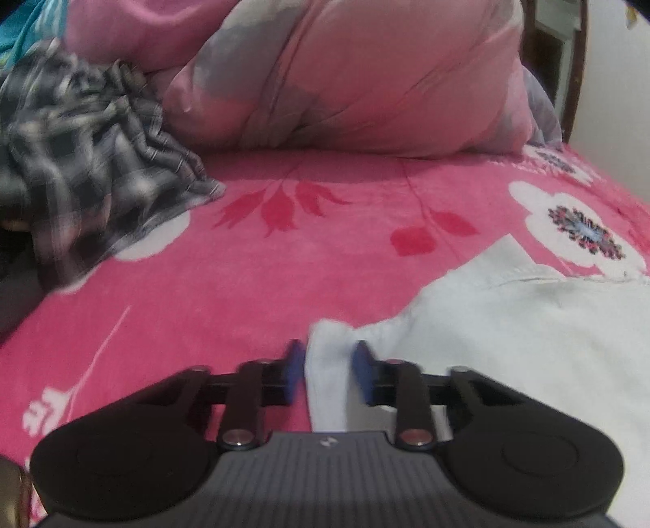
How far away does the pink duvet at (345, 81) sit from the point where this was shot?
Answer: I'd estimate 11.3 inches.
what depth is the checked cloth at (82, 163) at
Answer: It's roughly 7.2 inches from the lens.
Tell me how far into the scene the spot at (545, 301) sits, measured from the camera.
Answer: 6.5 inches, roughly.
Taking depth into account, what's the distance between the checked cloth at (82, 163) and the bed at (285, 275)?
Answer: Best guess: 8.2 inches.
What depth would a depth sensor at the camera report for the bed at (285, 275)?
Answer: Approximately 8.4 inches.
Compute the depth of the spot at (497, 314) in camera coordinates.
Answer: Maybe 6.3 inches.
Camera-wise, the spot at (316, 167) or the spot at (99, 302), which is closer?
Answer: The spot at (99, 302) is closer to the camera.
